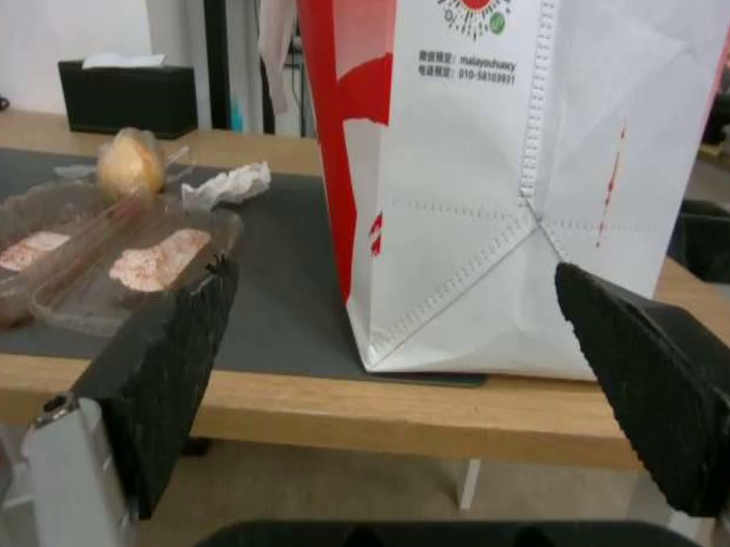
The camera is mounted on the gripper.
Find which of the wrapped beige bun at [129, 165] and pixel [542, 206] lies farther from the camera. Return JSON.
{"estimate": "wrapped beige bun at [129, 165]"}
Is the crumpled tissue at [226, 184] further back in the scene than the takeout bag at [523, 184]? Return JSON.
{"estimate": true}
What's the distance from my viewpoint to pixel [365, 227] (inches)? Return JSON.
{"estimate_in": 10.2}
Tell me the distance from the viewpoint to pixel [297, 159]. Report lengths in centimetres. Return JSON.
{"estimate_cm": 69.1}
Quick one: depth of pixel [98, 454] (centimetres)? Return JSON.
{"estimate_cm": 6.7}
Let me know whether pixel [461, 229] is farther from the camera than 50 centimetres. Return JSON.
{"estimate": false}
